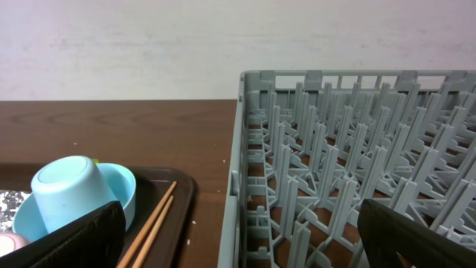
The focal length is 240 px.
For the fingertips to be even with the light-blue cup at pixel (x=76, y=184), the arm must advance 11.8 centimetres.
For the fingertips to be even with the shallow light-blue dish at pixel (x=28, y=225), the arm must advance 11.4 centimetres.
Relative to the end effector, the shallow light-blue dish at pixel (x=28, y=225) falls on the left.
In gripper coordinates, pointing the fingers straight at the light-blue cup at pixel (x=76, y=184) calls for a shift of 15.5 centimetres left and 7.2 centimetres down.
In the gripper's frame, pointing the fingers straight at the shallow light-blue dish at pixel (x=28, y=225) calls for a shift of 21.7 centimetres left and 12.1 centimetres down.
